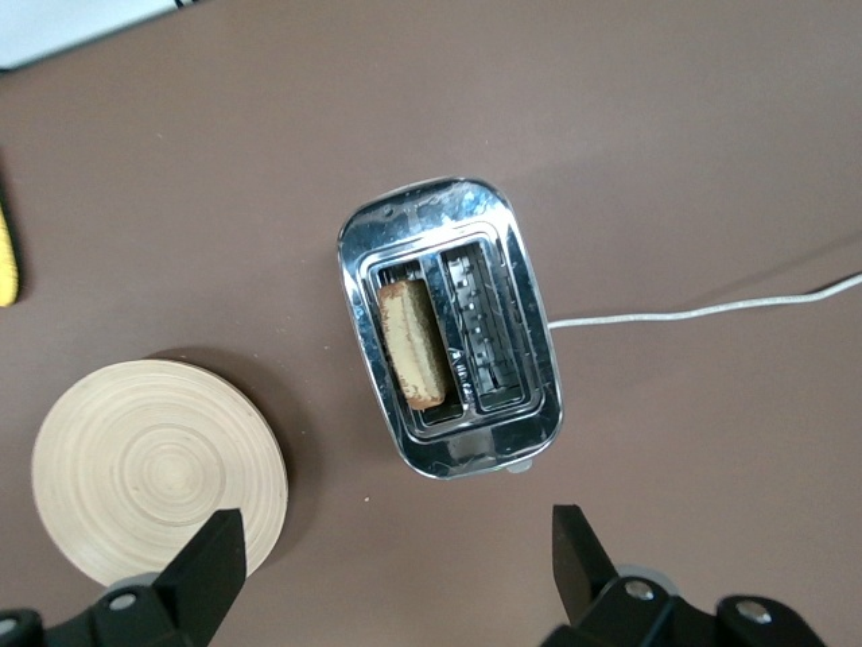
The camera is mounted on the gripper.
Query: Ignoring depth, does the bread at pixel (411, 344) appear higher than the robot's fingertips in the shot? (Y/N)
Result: Y.
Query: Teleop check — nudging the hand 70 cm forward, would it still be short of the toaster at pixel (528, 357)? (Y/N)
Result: N
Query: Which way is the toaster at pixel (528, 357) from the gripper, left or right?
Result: That's right.
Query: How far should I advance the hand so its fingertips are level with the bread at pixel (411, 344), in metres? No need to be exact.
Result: Roughly 0.23 m.
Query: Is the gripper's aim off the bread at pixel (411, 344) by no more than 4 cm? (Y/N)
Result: Y
